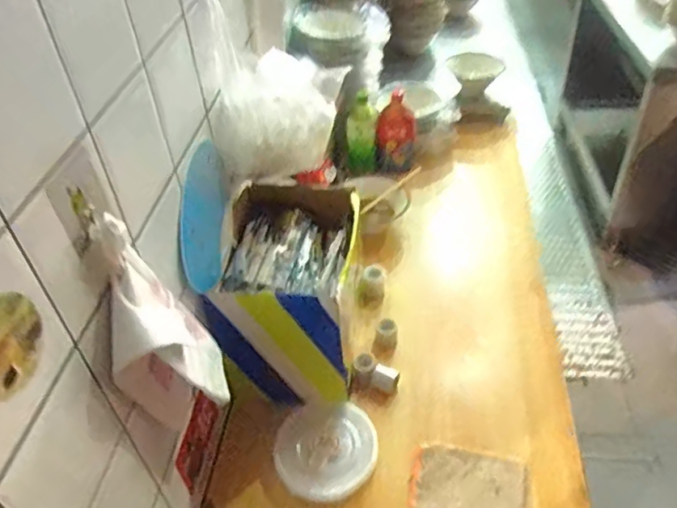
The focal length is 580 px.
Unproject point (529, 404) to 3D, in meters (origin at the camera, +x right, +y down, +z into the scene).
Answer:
(0.332, 0.261, 1.000)

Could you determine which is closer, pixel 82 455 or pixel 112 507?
pixel 82 455

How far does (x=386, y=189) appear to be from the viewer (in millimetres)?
1411

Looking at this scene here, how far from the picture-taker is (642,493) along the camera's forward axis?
5.283ft

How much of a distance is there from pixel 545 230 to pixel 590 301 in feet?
1.468

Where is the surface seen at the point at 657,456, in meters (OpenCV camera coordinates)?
(0.937, 0.596, 1.681)

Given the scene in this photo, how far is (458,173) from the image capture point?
1517 millimetres

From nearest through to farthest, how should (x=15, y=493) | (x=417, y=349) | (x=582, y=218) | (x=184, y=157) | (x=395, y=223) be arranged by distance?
(x=15, y=493) < (x=184, y=157) < (x=417, y=349) < (x=395, y=223) < (x=582, y=218)

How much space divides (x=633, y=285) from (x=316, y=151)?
1731 mm

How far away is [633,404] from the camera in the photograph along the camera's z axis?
179.7 cm

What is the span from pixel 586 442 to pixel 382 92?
46.68 inches

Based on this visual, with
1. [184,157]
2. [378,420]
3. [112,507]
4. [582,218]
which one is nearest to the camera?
[112,507]

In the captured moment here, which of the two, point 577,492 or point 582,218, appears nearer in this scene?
point 577,492

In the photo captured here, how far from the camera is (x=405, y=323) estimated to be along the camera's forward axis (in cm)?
116.8

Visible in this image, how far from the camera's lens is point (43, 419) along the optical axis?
52.6 cm

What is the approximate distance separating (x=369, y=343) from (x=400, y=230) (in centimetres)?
31.5

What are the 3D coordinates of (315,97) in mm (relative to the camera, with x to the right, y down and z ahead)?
(-40, -276, 1028)

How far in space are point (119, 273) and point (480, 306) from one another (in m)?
0.792

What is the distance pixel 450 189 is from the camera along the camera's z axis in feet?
4.829

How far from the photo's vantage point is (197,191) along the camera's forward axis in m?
0.863

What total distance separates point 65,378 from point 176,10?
497 millimetres

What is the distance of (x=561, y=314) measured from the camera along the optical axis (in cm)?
207.1

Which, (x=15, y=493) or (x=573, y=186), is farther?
(x=573, y=186)
